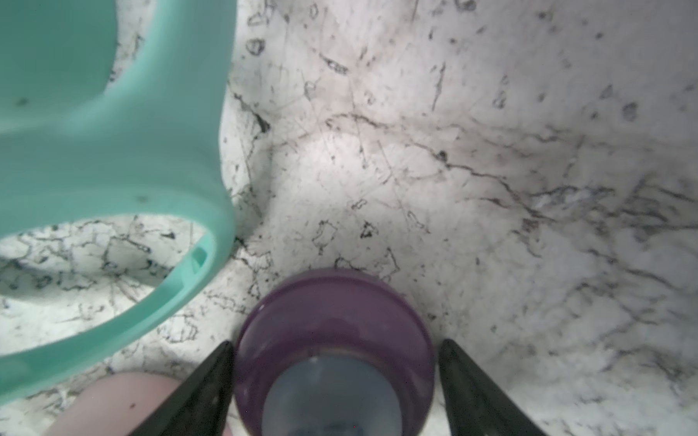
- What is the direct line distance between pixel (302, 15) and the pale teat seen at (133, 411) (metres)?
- 0.129 m or so.
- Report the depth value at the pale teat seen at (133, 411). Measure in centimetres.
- It's 8.6 cm away.
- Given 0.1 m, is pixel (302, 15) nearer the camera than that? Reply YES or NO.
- YES
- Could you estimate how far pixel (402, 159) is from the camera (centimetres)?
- 8.1 cm from the camera.
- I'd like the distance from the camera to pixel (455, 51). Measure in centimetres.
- 7.4 cm, roughly.
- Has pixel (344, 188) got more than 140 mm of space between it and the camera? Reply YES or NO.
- NO
